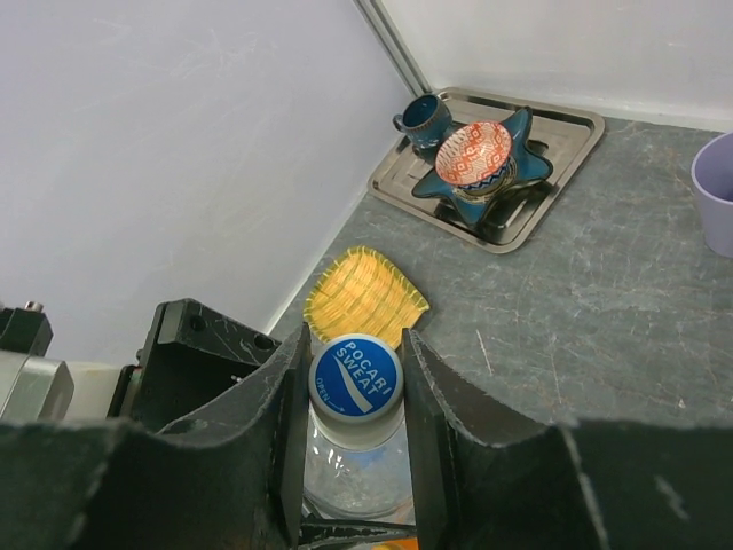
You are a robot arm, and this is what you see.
Tell me how far into the scene the spot at (263, 21) sits, measured from the camera. Use cm.
68.9cm
camera to the spot at (375, 311) distance pls
Use cm.
70.7cm
Is the spot at (623, 154) nearer to the camera than the spot at (340, 214), or the other way round?
the spot at (623, 154)
What's nearer the camera in this picture, the spot at (209, 205) or the spot at (502, 327)?
the spot at (502, 327)
